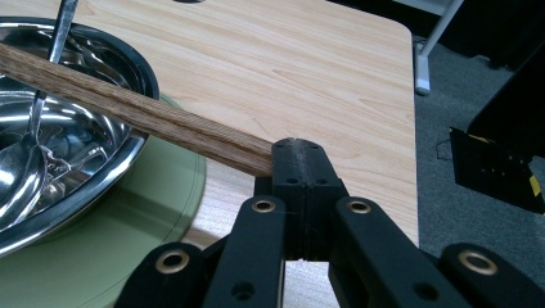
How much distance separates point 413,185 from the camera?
0.183m

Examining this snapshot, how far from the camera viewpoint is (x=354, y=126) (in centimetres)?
20.9

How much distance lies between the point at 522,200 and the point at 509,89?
434 mm

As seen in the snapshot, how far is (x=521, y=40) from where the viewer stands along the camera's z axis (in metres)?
1.627

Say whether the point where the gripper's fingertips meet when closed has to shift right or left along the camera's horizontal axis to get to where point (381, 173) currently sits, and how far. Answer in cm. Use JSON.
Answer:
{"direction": "right", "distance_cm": 6.4}

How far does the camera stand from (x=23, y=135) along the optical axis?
0.490 ft

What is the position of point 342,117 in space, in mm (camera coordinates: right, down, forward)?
(55, -29, 213)

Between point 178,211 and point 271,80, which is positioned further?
point 271,80

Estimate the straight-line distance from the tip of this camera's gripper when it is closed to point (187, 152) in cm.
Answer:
7.9

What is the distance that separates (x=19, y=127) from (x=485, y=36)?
224.1 cm

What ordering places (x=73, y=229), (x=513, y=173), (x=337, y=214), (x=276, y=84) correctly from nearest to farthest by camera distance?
(x=337, y=214) → (x=73, y=229) → (x=276, y=84) → (x=513, y=173)

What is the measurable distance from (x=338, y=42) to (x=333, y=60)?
3.5 cm

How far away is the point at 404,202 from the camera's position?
173 millimetres

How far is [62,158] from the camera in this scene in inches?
5.83

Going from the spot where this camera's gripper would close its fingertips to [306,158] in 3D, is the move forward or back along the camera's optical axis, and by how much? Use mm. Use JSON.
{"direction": "back", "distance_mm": 17}

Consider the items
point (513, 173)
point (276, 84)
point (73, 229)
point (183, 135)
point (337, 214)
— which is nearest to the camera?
point (337, 214)

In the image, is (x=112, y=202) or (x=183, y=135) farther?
(x=112, y=202)

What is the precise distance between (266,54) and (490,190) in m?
1.211

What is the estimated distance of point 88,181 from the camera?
9.4 cm

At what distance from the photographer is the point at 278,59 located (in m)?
0.248

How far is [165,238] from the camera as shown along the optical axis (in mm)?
132

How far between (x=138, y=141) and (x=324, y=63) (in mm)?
197

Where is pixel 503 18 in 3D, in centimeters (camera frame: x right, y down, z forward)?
(134.4, -79.1, 160.7)

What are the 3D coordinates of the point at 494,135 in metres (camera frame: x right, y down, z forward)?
(0.941, -0.082, 1.167)

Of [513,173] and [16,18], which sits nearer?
[16,18]

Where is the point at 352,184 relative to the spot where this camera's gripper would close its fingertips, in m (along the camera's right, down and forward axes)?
(0.042, 0.010, 0.064)

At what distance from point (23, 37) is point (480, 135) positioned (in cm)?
150.1
